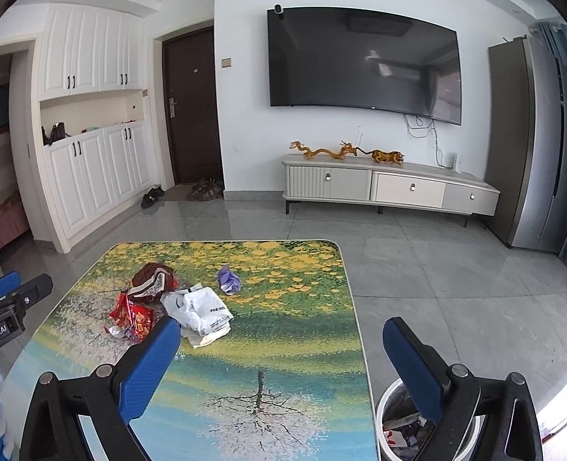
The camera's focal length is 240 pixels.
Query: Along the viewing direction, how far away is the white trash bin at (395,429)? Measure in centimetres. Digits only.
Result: 41.5
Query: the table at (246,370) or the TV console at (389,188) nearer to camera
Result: table
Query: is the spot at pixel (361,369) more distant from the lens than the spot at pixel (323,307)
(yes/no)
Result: No
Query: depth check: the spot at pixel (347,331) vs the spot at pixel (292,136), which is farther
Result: spot at pixel (292,136)
